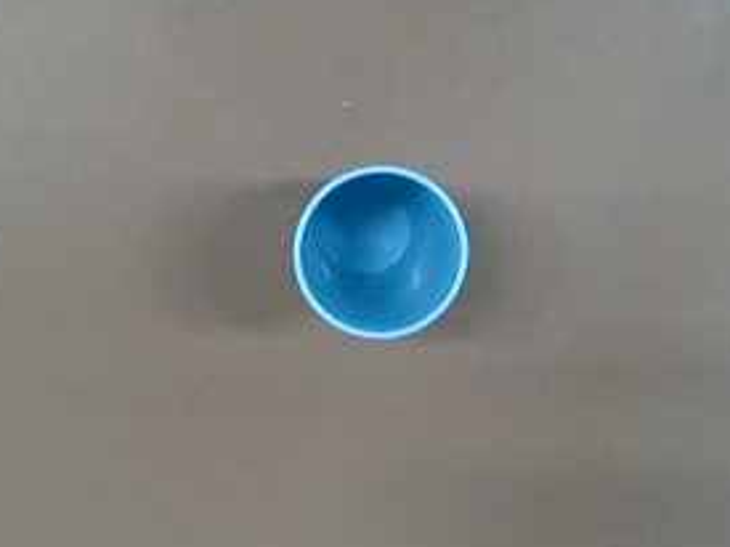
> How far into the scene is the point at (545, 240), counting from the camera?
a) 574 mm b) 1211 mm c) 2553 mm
a)
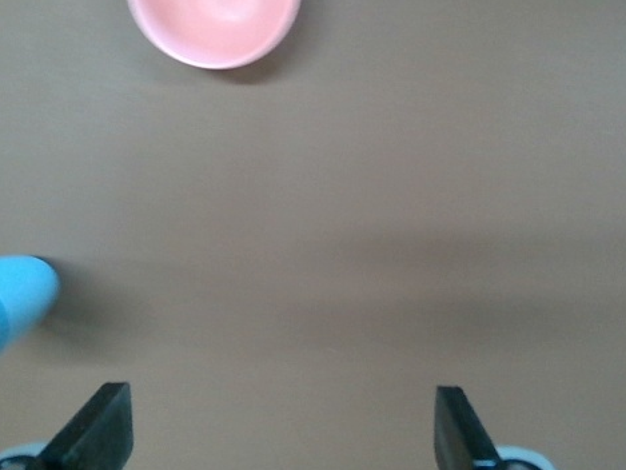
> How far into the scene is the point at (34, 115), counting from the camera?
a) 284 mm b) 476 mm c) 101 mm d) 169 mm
b)
